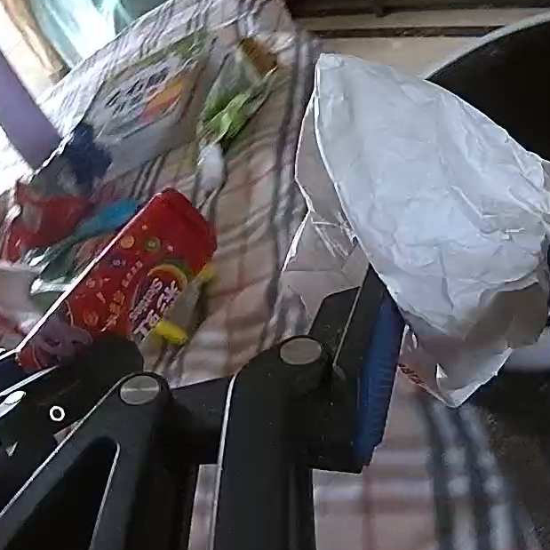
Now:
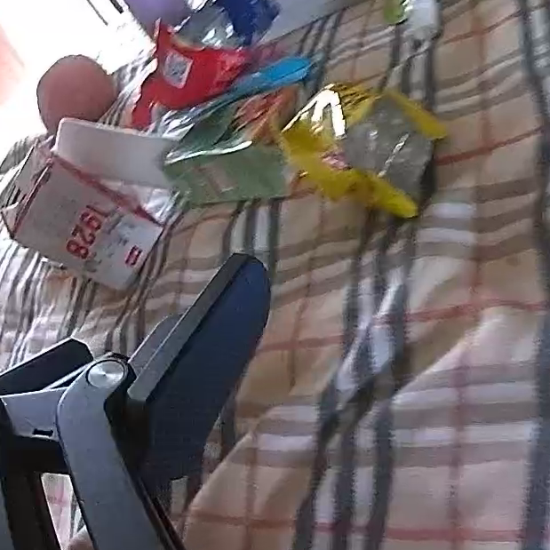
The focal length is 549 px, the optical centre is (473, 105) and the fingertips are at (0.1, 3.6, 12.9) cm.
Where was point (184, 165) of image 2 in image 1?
[43, 296]
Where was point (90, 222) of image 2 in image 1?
out of view
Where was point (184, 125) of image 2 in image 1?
[42, 262]
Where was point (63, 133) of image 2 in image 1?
out of view
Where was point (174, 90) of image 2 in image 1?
[32, 233]
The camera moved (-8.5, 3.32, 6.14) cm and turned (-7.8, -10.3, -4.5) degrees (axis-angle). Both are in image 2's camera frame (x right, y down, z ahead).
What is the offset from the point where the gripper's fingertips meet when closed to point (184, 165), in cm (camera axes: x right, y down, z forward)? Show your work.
In image 1: (43, 296)
Lens distortion: too large to triangulate
Depth ≈ 25.6 cm
Right of the camera ≈ -15.0 cm
Down from the camera ≈ 3.1 cm
From the fingertips = (right, down, depth) − fingertips = (-15.0, 3.1, 25.6) − (0.1, 3.6, 12.9) = (-15.1, -0.5, 12.7) cm
Between the fingers? no
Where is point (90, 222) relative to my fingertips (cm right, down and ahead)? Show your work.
In image 1: out of view, so can't triangulate
Depth ≈ 23.0 cm
Right of the camera ≈ -20.0 cm
Down from the camera ≈ 6.1 cm
From the fingertips = (right, down, depth) − fingertips = (-20.0, 6.1, 23.0) − (0.1, 3.6, 12.9) = (-20.1, 2.5, 10.1) cm
Between the fingers? no
